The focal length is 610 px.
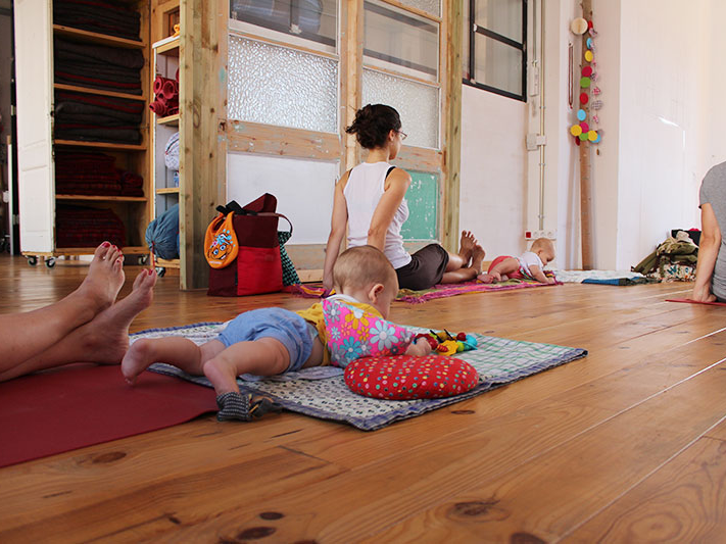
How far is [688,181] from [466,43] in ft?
11.6

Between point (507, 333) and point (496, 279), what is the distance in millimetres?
2024

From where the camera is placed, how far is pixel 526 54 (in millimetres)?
5836

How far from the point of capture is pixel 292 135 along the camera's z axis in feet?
12.5

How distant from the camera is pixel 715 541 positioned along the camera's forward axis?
61cm

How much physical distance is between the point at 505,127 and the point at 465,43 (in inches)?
33.5

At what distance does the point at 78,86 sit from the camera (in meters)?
4.92

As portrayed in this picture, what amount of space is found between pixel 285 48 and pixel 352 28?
592 mm

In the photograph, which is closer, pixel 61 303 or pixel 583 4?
pixel 61 303

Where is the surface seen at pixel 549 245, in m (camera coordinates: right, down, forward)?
(1.37, -0.19, 4.48)

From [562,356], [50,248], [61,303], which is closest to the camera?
[61,303]

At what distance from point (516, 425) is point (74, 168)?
16.1 feet

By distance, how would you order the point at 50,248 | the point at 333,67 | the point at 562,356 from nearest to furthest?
the point at 562,356 < the point at 333,67 < the point at 50,248

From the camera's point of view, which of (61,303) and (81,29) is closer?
(61,303)

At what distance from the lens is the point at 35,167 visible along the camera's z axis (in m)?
5.01

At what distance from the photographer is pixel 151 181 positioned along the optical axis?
521 cm

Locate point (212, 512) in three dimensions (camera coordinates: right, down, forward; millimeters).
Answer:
(-163, 262, 666)

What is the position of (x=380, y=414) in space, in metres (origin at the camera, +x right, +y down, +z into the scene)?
(0.03, 0.24, 1.03)

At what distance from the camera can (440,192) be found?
15.7 ft

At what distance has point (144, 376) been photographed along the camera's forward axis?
1.30m

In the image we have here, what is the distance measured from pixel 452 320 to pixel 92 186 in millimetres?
3867

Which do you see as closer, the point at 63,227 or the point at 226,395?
the point at 226,395

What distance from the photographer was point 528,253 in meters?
4.34
